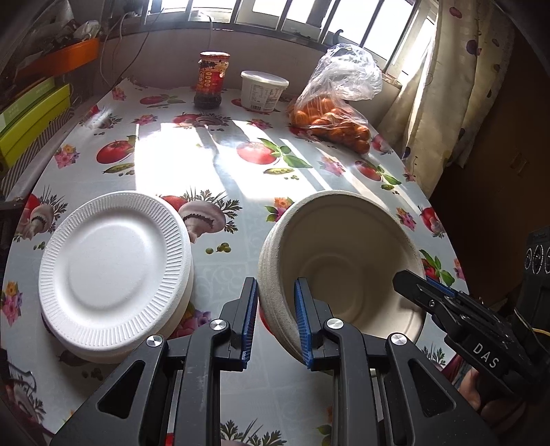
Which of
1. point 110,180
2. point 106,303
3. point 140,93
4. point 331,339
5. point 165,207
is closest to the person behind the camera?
point 331,339

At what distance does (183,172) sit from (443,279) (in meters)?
0.463

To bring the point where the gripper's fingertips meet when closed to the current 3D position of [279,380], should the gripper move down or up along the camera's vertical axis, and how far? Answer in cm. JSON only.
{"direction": "down", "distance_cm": 9.5}

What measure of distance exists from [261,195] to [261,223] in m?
0.048

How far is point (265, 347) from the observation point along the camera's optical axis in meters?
0.165

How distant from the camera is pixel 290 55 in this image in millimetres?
483

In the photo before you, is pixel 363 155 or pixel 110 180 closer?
pixel 110 180

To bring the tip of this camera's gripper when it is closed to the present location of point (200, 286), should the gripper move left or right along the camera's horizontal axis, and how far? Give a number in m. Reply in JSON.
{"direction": "left", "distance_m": 0.067}

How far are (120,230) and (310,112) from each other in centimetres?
44.0

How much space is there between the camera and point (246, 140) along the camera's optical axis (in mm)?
353

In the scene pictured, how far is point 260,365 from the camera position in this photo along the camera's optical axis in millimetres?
154

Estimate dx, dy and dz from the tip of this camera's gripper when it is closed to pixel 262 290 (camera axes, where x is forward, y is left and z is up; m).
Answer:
(-0.024, 0.006, 0.003)

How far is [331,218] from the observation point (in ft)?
0.532

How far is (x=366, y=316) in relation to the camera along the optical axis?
0.512ft

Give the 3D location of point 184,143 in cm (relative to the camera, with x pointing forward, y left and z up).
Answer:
(30.5, 14.6, 14.3)

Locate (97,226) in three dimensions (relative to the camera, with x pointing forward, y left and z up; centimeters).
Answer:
(17.0, 19.1, 0.4)

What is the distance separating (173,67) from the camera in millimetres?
431

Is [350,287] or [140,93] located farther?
[140,93]

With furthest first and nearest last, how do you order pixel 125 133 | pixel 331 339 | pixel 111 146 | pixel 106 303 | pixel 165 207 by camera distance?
pixel 125 133 → pixel 111 146 → pixel 165 207 → pixel 106 303 → pixel 331 339

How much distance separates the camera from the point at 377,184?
1.282 feet

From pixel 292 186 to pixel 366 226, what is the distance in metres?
0.159

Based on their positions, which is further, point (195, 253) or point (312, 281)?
point (195, 253)

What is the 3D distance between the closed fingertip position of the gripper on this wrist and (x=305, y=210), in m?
0.054

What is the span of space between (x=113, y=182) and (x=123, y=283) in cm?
16.4

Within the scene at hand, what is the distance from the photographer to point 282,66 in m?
0.510

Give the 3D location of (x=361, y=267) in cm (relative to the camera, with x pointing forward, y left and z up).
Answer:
(17.4, -7.8, -3.3)

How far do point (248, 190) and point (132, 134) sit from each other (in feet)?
0.844
